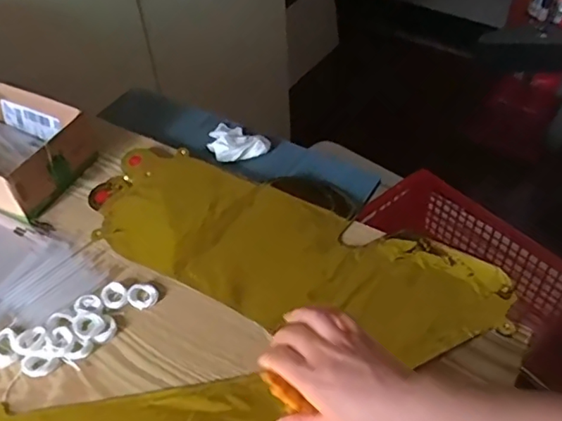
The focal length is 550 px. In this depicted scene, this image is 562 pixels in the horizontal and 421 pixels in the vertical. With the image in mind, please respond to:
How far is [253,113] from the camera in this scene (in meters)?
1.72

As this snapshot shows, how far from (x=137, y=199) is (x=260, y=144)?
0.17 m

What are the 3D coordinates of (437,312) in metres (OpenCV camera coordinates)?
(0.148, 0.096, 0.521)

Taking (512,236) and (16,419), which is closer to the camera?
(16,419)

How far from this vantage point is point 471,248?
3.379 feet

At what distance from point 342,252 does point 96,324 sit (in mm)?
254

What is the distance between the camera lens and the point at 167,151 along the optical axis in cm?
68.6

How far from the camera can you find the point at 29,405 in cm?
48.1

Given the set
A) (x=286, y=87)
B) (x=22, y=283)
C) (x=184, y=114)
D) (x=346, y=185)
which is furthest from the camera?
(x=286, y=87)

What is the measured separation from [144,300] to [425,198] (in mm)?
684

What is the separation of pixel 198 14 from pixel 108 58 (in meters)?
0.64

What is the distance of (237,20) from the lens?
63.85 inches

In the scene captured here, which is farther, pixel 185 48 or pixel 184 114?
pixel 185 48

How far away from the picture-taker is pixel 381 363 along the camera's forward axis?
420mm

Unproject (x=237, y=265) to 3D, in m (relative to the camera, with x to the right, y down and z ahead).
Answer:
(-0.045, 0.057, 0.572)

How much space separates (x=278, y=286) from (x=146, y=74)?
0.69 metres

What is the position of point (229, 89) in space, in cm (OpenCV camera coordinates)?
(-15.9, -37.4, 169.9)

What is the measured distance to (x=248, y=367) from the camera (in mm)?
494

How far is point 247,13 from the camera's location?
1.60m

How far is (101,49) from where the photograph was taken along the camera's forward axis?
40.97 inches

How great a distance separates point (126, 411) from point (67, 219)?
249 mm

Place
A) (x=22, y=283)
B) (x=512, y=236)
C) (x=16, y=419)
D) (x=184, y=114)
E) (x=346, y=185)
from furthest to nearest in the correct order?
(x=512, y=236)
(x=184, y=114)
(x=346, y=185)
(x=22, y=283)
(x=16, y=419)

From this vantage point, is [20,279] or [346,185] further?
[346,185]
